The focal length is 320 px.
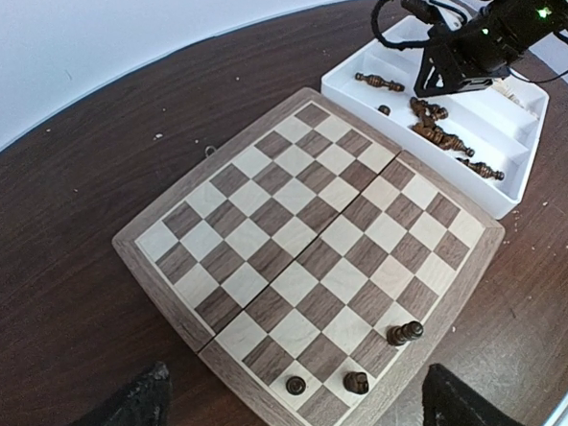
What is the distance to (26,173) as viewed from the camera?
0.370 metres

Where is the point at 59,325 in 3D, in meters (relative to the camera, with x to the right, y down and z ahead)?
(-0.239, 0.117, 0.272)

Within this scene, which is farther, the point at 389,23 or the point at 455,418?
the point at 389,23

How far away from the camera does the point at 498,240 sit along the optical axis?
0.279 m

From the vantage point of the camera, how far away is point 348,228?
0.946 feet

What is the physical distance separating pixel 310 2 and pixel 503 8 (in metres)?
0.450

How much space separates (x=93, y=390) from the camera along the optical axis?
242mm

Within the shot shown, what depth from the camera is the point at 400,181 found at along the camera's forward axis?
1.022ft

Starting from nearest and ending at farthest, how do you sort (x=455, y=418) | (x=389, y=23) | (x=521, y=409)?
(x=455, y=418) → (x=521, y=409) → (x=389, y=23)

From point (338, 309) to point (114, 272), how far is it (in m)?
0.224

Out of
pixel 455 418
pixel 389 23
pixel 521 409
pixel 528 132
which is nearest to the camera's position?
pixel 455 418

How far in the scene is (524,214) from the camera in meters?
0.318

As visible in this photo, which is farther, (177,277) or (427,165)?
(427,165)

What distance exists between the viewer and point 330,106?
0.363m

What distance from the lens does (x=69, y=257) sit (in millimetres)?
308

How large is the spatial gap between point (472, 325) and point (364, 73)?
356 millimetres

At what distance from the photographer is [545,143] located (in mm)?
373

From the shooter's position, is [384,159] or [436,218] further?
[384,159]

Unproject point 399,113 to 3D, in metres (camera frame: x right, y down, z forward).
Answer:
(0.148, -0.128, 0.385)

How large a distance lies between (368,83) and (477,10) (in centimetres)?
55.8

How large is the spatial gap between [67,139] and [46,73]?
5.17 inches

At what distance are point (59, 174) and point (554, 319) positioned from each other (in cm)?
63.3

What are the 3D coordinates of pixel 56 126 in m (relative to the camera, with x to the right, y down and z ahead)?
(-0.358, -0.137, 0.411)
